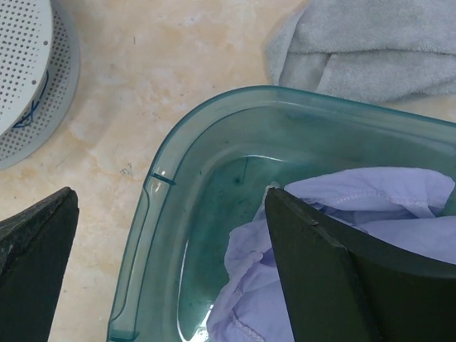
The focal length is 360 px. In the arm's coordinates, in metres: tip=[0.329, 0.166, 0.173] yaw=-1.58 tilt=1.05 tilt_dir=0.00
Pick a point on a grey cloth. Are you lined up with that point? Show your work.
Grey cloth: at (418, 16)
Spot straight below the gripper: (177, 201)
Gap right in the image: about 0.184 m
Gap up in the image: about 0.140 m
Image right, in the arm's axes = (cos(yaw), sin(yaw)) = (cos(-1.58), sin(-1.58)) = (-0.009, -1.000)
Image up, in the arm's axes = (-sin(yaw), cos(yaw)) = (1.000, -0.009)
Move = gap right * image right + gap up * image up = 0.184 * (-0.009, -1.000) + 0.140 * (1.000, -0.009) = (0.138, -0.185) m
Target = tip + move = (0.329, 0.166) + (0.138, -0.185) = (0.467, -0.019) m
Distance to move = sqrt(0.138^2 + (-0.185)^2) = 0.231 m
Lined up (within 0.02 m)? 0.231 >= 0.02, so no
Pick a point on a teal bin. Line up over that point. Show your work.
Teal bin: at (264, 135)
Spot straight below the gripper: (177, 201)
Gap right in the image: about 0.069 m
Gap up in the image: about 0.054 m
Image right, in the arm's axes = (cos(yaw), sin(yaw)) = (cos(-1.58), sin(-1.58)) = (-0.009, -1.000)
Image up, in the arm's axes = (-sin(yaw), cos(yaw)) = (1.000, -0.009)
Move = gap right * image right + gap up * image up = 0.069 * (-0.009, -1.000) + 0.054 * (1.000, -0.009) = (0.053, -0.069) m
Target = tip + move = (0.329, 0.166) + (0.053, -0.069) = (0.382, 0.097) m
Distance to move = sqrt(0.053^2 + (-0.069)^2) = 0.087 m
Lined up to begin with (within 0.02 m)? 0.087 >= 0.02, so no
